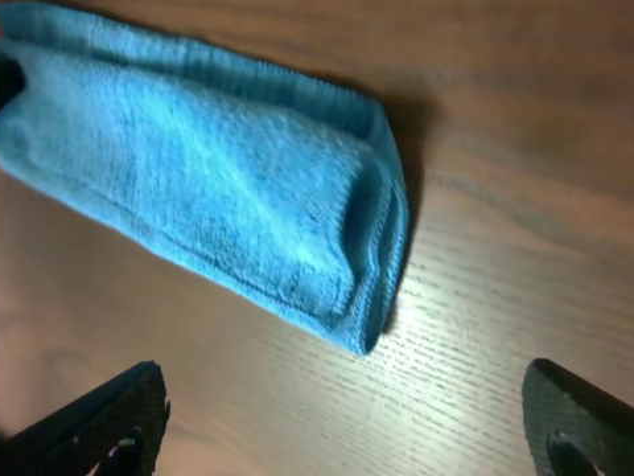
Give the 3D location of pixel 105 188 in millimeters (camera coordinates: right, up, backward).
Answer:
(-124, 29, -257)

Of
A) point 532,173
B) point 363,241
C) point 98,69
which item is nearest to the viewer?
point 532,173

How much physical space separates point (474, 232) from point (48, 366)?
41.1 centimetres

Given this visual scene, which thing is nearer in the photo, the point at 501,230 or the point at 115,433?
the point at 115,433

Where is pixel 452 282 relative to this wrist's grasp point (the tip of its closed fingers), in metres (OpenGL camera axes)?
(0.049, 0.017, -0.071)

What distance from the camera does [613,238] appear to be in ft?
0.433

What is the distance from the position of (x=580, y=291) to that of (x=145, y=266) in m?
0.242

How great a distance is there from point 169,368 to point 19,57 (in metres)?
0.223

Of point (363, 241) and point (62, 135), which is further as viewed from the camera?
point (62, 135)

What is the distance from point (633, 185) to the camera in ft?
0.412

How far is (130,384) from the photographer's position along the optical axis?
8.3 cm

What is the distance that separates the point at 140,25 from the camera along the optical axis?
22.9 cm

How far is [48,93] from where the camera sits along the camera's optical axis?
27.2 cm

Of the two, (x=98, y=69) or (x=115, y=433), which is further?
(x=98, y=69)

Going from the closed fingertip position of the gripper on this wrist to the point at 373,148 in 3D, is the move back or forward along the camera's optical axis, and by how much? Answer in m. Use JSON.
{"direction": "forward", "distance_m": 0.058}

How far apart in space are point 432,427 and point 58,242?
0.300 metres

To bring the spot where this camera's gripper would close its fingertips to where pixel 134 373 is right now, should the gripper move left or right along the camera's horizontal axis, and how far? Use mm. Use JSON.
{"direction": "left", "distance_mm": 41}

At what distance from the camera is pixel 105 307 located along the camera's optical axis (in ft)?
1.048

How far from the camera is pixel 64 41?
0.865 feet

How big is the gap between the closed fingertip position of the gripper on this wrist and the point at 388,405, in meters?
0.115

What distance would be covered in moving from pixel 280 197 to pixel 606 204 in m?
0.113

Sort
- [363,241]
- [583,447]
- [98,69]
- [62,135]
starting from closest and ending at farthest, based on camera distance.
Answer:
[583,447]
[363,241]
[98,69]
[62,135]

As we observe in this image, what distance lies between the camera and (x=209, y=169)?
0.674 ft

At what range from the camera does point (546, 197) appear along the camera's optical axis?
14.0 centimetres

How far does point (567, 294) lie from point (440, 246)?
0.154ft

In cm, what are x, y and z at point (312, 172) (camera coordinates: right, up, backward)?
(-0.1, 2.4, -15.7)

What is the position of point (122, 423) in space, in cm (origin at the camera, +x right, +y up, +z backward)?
(-3.5, -3.4, -7.9)
